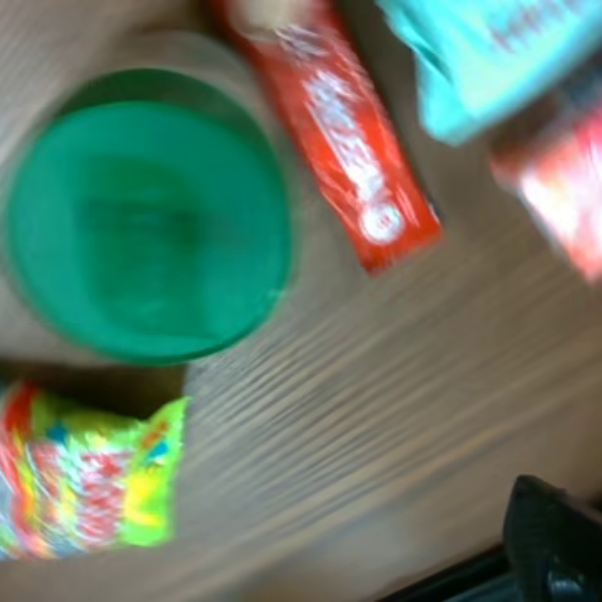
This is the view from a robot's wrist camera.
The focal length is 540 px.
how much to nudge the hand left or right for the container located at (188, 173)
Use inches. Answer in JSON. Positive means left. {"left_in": 0.8}
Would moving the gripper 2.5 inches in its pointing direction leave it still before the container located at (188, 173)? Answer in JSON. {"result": true}
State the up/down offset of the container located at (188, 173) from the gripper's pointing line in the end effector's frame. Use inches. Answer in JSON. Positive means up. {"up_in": 1.3}
